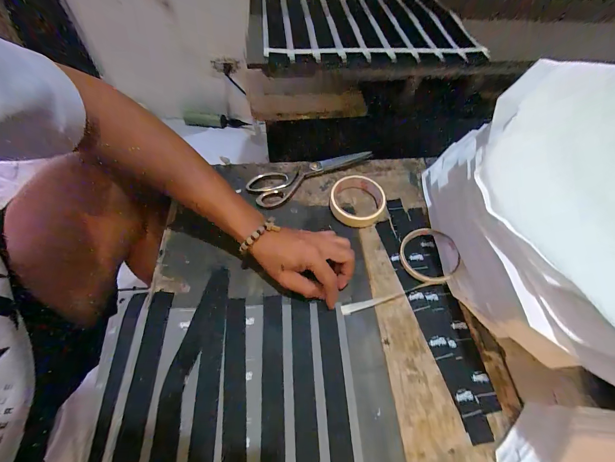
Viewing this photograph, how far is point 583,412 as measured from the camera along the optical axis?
0.288m

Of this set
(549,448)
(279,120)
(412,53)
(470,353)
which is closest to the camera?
(549,448)

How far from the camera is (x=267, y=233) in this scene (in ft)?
1.138

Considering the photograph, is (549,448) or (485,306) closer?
(549,448)

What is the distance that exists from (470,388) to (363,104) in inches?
18.42

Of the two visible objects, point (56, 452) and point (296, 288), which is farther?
point (56, 452)

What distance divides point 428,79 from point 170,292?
1.690 feet

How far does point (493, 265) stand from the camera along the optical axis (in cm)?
35.9

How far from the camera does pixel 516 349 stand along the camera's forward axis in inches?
13.43

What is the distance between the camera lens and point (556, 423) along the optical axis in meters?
0.281

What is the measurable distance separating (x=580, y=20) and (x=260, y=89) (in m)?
0.585

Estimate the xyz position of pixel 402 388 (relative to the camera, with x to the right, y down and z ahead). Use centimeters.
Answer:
(11.6, 19.1, 32.0)

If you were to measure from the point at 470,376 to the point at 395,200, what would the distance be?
0.276m

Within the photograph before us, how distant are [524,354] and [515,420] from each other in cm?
7.9

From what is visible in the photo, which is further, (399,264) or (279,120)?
(279,120)

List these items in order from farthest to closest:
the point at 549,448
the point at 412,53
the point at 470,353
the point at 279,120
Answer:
the point at 279,120
the point at 412,53
the point at 470,353
the point at 549,448

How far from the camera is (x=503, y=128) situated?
0.304 meters

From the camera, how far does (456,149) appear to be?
1.516 ft

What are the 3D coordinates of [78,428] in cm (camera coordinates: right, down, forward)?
(-37.3, 32.1, 43.0)

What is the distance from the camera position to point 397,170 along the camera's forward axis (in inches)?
19.58

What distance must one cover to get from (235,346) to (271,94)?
1.354 ft

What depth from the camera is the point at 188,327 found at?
1.103 ft

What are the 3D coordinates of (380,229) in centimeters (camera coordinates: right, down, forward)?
(12.0, -0.3, 43.3)
